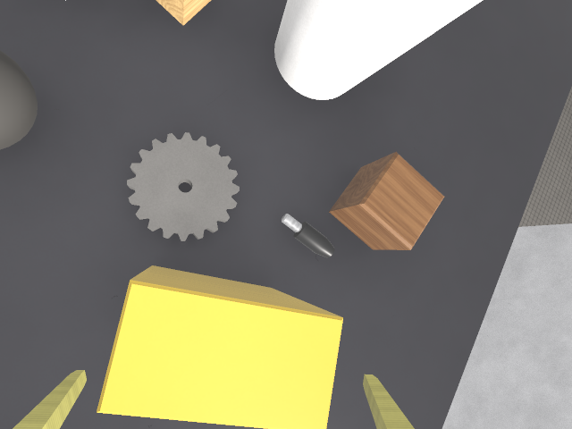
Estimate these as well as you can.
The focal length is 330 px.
**Question:** distance from the plug at x=309, y=236 to the block at x=387, y=204? Reply in plain English.
**Answer:** About 40 mm, straight-line.

**Question:** How far off is the gear at x=181, y=169 from whoever took this picture? Reply in plain English.
**Answer:** 153 mm from the camera.

**Question:** I want to know how far the box at x=221, y=354 is from the spot at pixel x=115, y=71. Reply in plain English.
**Answer:** That's roughly 147 mm.

**Question:** Estimate the real-world distance between the gear at x=181, y=169 and the spot at pixel x=368, y=372. Reply in plain English.
**Answer:** I get 147 mm.

